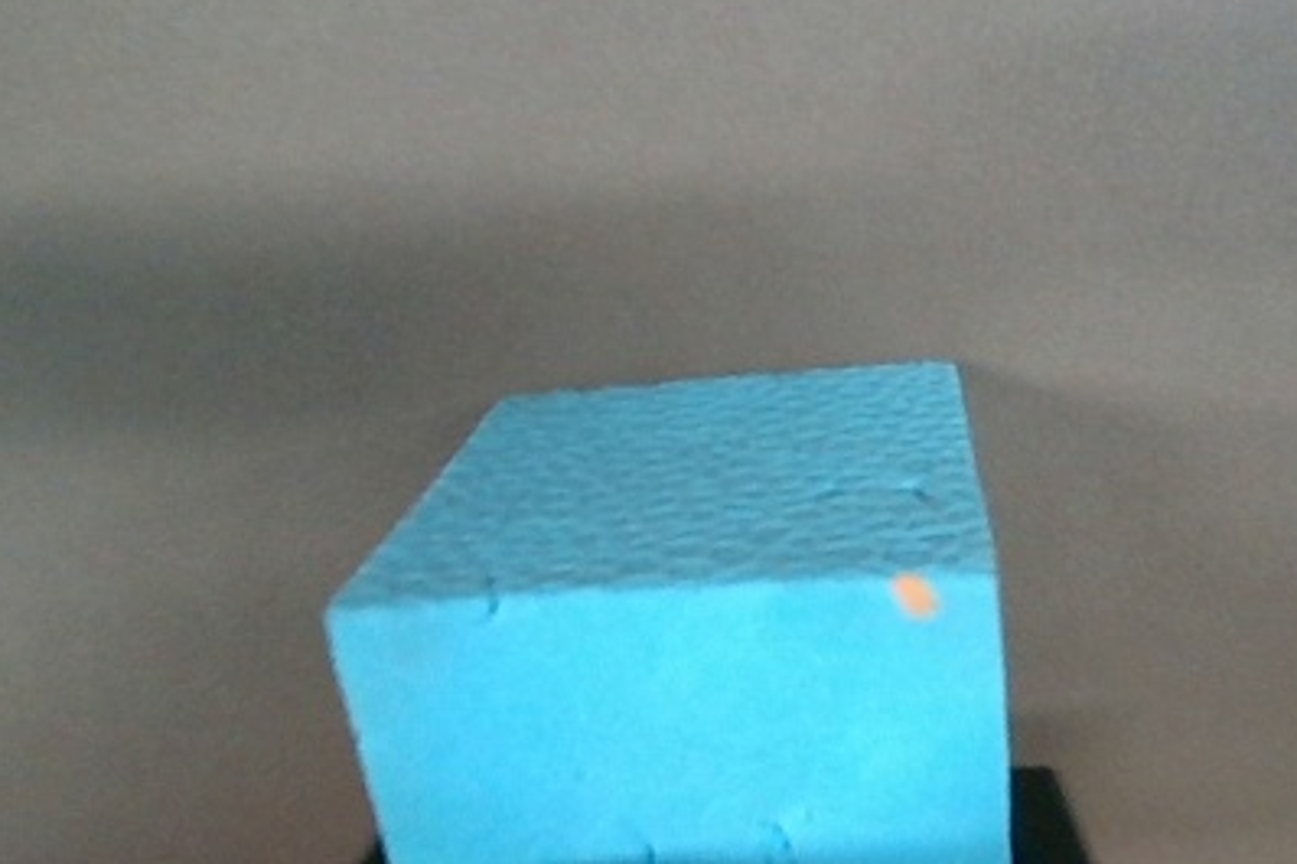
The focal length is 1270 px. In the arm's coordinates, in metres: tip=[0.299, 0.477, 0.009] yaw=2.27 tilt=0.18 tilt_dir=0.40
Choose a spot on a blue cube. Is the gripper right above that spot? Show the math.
Blue cube: at (676, 673)
Spot straight below the gripper: (742, 813)
Error right in the image: about 0.000 m
Error up in the image: about 0.046 m
Image right, in the arm's axes = (cos(yaw), sin(yaw)) = (cos(2.27), sin(2.27)) = (-0.644, 0.765)
Image up, in the arm's axes = (-sin(yaw), cos(yaw)) = (-0.765, -0.644)
Move = error right * image right + error up * image up = 0.000 * (-0.644, 0.765) + 0.046 * (-0.765, -0.644) = (-0.035, -0.030) m
New position = tip + move = (0.299, 0.477) + (-0.035, -0.030) = (0.264, 0.447) m
Length of the move = sqrt((-0.035)^2 + (-0.030)^2) = 0.046 m
Lined up (within 0.02 m)? 0.046 >= 0.02, so no
